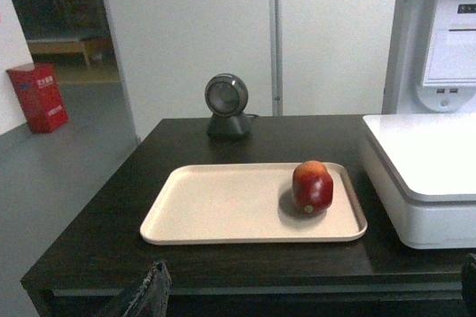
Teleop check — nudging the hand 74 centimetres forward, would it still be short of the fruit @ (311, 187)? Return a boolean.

false

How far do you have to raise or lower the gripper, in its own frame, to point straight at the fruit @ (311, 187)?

down by 16.3 centimetres

